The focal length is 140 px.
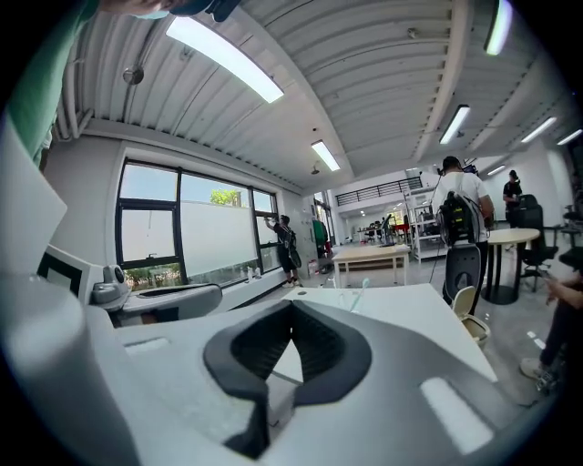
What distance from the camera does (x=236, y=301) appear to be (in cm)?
219.0

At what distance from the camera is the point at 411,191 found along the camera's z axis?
105.23 inches

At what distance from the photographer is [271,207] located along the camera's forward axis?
386.1cm

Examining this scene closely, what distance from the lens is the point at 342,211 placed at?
5.11m

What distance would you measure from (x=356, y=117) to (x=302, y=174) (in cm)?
208.8

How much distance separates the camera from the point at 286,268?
3.21m

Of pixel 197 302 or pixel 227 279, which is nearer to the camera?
pixel 197 302

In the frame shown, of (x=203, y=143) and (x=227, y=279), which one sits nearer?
(x=203, y=143)

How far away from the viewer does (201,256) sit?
205.9 centimetres

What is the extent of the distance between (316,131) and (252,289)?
10.269 feet

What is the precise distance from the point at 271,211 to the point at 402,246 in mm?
3164

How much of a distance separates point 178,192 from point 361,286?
142.06 inches

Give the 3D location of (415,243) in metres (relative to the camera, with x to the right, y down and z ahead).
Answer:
(3.882, 0.320, 3.471)

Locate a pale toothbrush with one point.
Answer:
(360, 294)

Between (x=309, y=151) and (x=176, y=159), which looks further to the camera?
(x=309, y=151)

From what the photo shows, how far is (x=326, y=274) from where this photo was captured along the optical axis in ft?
11.64

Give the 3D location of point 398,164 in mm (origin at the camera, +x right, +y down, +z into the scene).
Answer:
(3038, -1977, 3121)

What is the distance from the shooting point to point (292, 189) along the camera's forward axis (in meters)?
4.21
